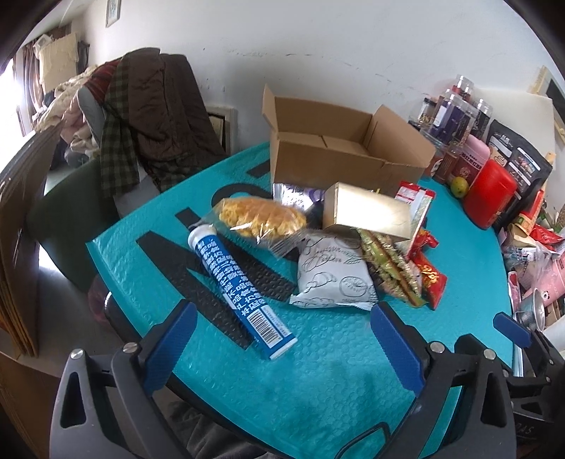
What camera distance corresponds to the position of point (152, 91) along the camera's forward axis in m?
0.486

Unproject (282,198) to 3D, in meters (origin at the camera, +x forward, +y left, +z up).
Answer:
(0.279, -0.001, 0.053)

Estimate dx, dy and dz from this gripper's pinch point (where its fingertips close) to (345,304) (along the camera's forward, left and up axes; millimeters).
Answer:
(57, -59, -25)

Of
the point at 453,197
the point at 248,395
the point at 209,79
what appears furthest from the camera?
the point at 209,79

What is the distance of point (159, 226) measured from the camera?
0.231 m

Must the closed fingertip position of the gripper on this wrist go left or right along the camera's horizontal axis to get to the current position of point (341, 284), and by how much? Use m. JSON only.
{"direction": "right", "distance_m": 0.054}

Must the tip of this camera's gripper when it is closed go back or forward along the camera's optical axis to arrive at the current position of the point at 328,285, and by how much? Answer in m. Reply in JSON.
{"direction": "forward", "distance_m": 0.056}

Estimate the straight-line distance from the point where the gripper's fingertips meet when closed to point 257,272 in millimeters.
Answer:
97

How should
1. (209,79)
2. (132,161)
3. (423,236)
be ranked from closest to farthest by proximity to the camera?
(423,236)
(132,161)
(209,79)

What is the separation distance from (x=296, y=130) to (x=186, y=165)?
47.2 centimetres

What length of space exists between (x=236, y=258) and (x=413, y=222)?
22.3 centimetres

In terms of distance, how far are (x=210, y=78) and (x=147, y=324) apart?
3.254ft

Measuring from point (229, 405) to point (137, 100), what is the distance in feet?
2.473

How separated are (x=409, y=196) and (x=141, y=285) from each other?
0.344 meters

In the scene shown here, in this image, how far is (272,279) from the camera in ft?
0.725

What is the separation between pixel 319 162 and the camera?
0.259m

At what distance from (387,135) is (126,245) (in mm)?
480

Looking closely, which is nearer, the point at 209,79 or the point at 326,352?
the point at 326,352

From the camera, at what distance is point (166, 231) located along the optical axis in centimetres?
22.9

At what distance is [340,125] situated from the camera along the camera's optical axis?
435mm

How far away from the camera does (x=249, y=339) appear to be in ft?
0.580

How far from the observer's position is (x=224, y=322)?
18.2 centimetres

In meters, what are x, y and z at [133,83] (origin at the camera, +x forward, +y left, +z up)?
(0.413, 0.453, 0.477)

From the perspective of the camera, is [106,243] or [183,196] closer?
[106,243]

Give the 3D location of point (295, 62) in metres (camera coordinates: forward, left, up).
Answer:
(0.552, -0.047, 0.596)

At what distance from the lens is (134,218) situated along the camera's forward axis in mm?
227
